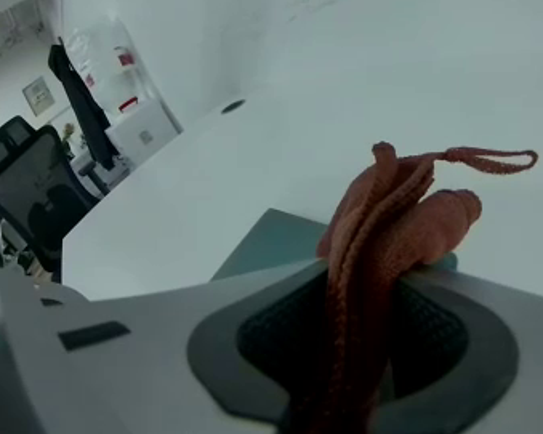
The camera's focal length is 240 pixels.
> Could you check which is nearer to the camera, the notebook at (261, 236) or the cloth at (391, 212)?
The cloth is nearer the lens.
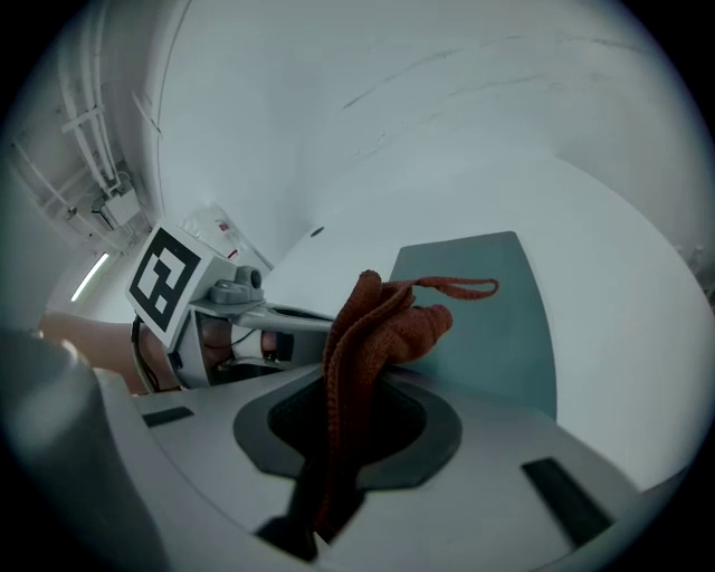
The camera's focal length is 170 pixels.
> Could you check which is nearer to the camera, the cloth at (374, 336) or the notebook at (493, 307)?
The cloth is nearer the lens.
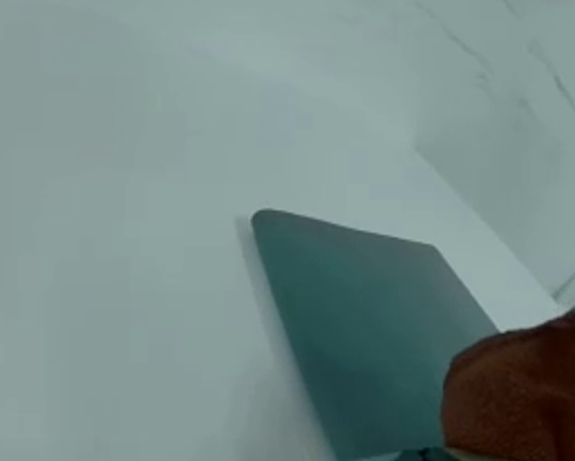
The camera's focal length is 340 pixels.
> Could you check which is nearer to the camera, the spot at pixel (162, 260) or the spot at pixel (148, 83)?
The spot at pixel (162, 260) is nearer the lens.
